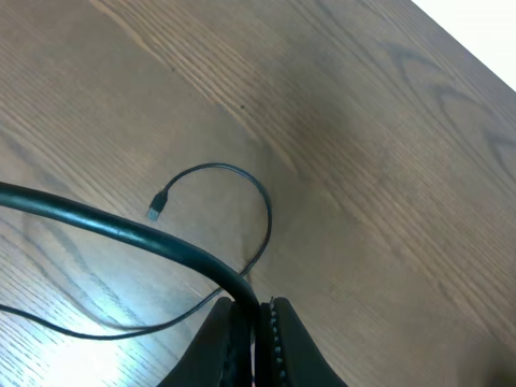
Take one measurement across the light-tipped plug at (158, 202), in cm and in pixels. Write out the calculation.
True span ≈ 3.6 cm
Edges: (150, 219), (164, 192)
Apparent span = √((164 − 150)² + (219 − 192)²) = 30 px
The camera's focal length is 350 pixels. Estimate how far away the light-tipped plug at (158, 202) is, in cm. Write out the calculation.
Depth = focal length × true span / apparent span = 350 × 3.6 / 30 = 42.0 cm
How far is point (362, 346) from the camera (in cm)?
42.8
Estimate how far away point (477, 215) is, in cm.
49.6
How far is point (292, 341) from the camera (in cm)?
6.9
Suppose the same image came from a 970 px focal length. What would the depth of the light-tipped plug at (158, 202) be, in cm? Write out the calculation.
Depth = focal length × true span / apparent span = 970 × 3.6 / 30 = 116.4 cm
